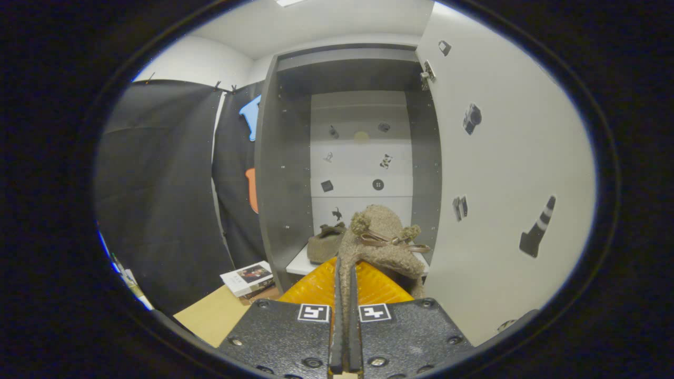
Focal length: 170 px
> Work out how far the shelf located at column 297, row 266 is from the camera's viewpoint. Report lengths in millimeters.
376
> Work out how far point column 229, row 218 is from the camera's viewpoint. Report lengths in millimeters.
885
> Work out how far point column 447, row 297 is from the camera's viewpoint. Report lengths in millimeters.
180
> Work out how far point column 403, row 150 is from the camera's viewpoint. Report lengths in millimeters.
526
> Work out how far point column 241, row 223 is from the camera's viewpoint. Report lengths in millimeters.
867
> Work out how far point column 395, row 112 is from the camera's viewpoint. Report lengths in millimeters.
513
